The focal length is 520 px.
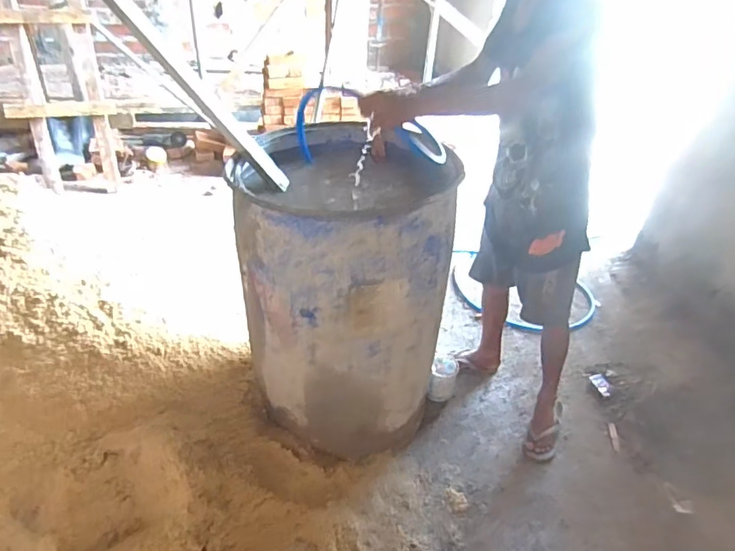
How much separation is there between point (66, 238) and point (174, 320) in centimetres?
40.0

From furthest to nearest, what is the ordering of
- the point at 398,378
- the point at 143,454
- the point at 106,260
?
the point at 106,260 > the point at 398,378 > the point at 143,454

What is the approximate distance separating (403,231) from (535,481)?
3.316ft

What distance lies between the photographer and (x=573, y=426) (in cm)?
182.8

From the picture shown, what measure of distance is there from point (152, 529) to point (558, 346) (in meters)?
1.233

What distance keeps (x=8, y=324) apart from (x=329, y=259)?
0.910 metres

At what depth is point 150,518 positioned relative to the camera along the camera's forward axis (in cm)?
124.2

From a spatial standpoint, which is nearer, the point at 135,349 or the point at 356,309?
the point at 356,309

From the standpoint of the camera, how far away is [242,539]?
129.3 centimetres

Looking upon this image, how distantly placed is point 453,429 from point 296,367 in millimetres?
655

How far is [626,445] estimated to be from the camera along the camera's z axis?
1.771 metres

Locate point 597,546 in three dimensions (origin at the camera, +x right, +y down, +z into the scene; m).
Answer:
(0.660, 0.775, 1.478)

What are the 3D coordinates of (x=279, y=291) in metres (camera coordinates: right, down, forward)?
(-0.214, 0.038, 1.249)

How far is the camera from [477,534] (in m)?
1.497

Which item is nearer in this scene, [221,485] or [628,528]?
[221,485]

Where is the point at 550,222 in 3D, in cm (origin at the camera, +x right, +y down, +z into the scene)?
(51.1, -14.7, 144.4)

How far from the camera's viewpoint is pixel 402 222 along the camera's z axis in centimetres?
116.4

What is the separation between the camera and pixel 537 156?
53.63 inches

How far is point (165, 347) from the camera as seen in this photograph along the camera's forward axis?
1.585 m

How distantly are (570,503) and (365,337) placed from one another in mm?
878

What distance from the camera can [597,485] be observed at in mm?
1629

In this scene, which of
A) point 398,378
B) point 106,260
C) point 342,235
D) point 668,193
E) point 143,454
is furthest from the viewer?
point 668,193
